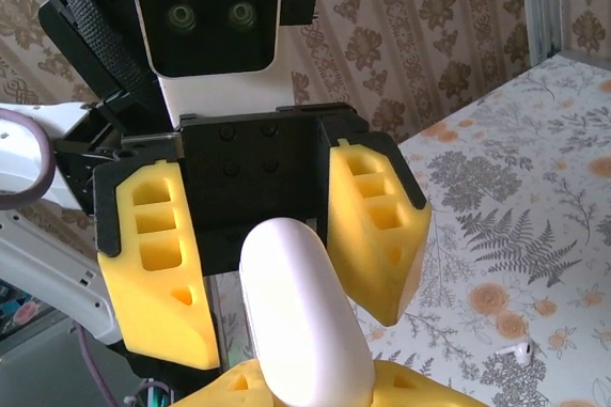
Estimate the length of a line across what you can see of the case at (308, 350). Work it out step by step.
Actual size ≈ 2.2 cm
Opposite edges: (259, 362), (363, 337)
Apparent size = sqrt((363 - 259)^2 + (362 - 337)^2) = 107 px
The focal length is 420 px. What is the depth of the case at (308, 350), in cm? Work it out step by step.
Distance = focal length * actual size / apparent size = 420 * 2.2 / 107 = 8.6 cm
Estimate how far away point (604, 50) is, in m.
0.69
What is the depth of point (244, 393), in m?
0.08
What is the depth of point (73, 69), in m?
0.60
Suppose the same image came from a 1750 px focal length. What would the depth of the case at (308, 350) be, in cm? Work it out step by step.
Distance = focal length * actual size / apparent size = 1750 * 2.2 / 107 = 36.0 cm
